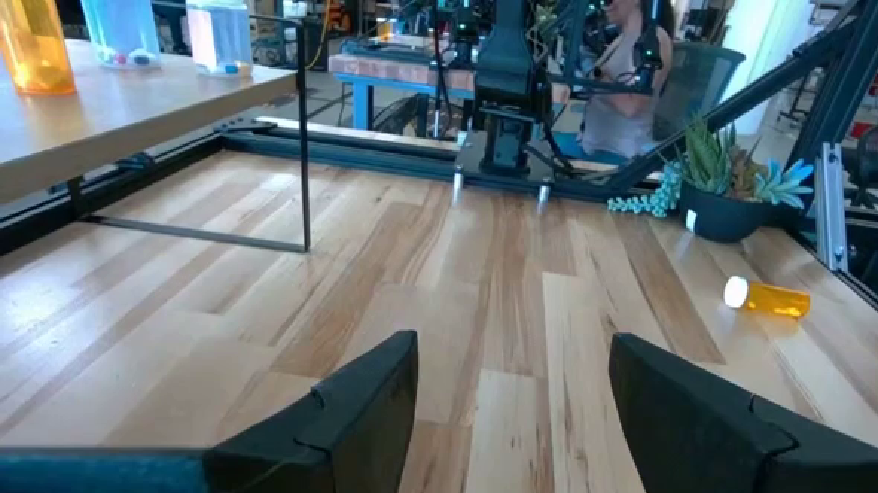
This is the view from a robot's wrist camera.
Operator: With x increasing rightward, is the step dx from the light blue bottle at (116, 37) to the image centre positive?
Robot: yes
Operator: For someone facing the lens head-on, which arm, right or left, could reach the light blue bottle at (116, 37) without crossing their body?
Robot: right
Operator: To come at the pale yellow bottle at (749, 295) from its side facing away from the gripper, should you approach it from its right or left, in the camera's view?
Robot: right
Operator: With a gradient filter shading the upper part of the frame, which of the pale yellow bottle at (749, 295) or the light blue bottle at (116, 37) receives heavier shading?
Robot: the light blue bottle
Operator: Imagine wiping the image blank with a sideways stroke beginning at the left border. Does the pale yellow bottle at (749, 295) vanish ahead of the centre point?
Robot: no
Operator: Which side of the photo, bottom or top, should a crop start from so that the pale yellow bottle at (749, 295) disappears before the light blue bottle at (116, 37)?
Robot: bottom
